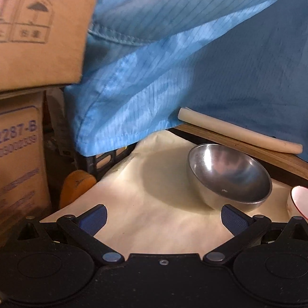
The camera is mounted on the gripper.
From the viewpoint of this photo, the black crate at (105, 161) is 24.8 cm away.
Seen from the camera, the steel bowl at (229, 175) lies further off than the spot at (33, 95) by about 12.8 cm.
From the camera's viewpoint, the farther of the spot at (42, 52) and the cream cloth at (153, 189) is the cream cloth at (153, 189).
Of the spot at (111, 230) and the spot at (74, 227), the camera is closer to the spot at (74, 227).
As for the spot at (82, 41) and the spot at (232, 163), the farther away is the spot at (232, 163).
